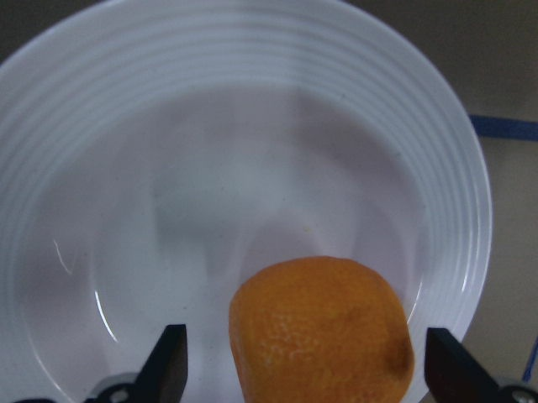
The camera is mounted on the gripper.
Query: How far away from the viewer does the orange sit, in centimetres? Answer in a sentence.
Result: The range from the camera to the orange is 13.3 cm.
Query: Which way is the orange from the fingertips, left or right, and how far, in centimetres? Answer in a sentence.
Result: I need to move sideways to line up with the orange, and the move is 0.5 cm to the right.
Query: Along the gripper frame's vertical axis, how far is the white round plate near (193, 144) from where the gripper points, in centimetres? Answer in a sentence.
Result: In the wrist camera image, the vertical offset of the white round plate from the gripper's pointing line is 8.0 cm up.
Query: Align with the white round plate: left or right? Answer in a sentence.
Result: Horizontally, the white round plate is offset from the gripper to the left.
